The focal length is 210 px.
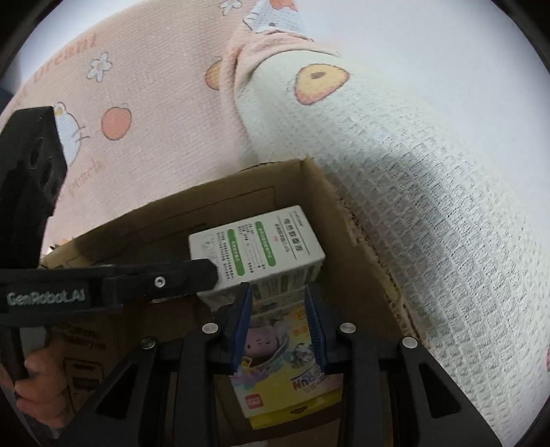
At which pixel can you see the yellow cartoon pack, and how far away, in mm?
(285, 388), 200 mm

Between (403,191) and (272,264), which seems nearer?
(403,191)

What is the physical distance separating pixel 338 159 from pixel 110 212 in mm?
405

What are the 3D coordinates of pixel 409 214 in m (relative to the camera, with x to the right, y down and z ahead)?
(0.075, -0.009, 0.099)

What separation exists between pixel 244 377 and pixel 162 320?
0.134 metres

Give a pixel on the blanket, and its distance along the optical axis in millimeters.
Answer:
(429, 206), 90 millimeters

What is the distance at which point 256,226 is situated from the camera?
150mm

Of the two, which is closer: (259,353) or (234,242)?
(234,242)

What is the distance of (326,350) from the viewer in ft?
0.224

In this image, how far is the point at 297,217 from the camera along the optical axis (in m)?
0.152

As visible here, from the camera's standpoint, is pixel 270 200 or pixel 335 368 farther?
pixel 270 200

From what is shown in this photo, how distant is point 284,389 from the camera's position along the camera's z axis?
7.86 inches

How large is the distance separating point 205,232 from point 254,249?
40 millimetres

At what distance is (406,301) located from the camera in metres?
0.095

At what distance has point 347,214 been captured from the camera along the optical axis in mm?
123

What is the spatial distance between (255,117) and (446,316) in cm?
26.8

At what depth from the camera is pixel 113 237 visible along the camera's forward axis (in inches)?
5.59

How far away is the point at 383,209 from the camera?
0.368 feet

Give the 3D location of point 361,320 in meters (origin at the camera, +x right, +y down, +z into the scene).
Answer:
(0.059, 0.062, 0.126)
